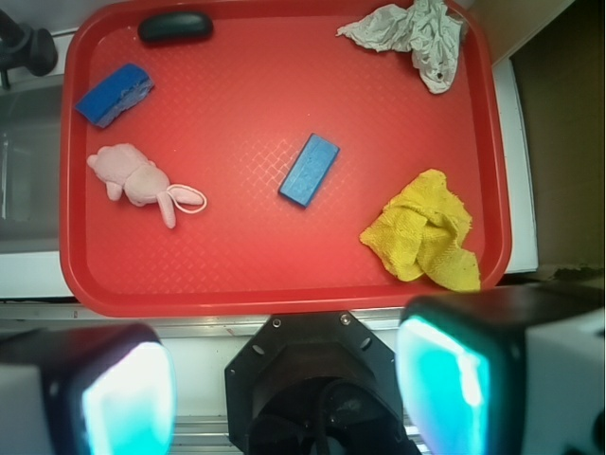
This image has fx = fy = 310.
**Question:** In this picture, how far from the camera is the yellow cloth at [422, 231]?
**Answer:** 26.7 cm

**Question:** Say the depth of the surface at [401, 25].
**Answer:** 28.7 cm

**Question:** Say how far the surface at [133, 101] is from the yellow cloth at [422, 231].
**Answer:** 29.3 cm

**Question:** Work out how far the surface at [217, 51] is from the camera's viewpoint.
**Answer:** 29.6 cm

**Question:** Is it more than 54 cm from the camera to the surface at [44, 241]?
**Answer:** no

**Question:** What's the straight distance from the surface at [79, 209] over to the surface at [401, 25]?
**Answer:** 35.7 cm

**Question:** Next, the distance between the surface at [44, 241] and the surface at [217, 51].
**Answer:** 25.5 cm

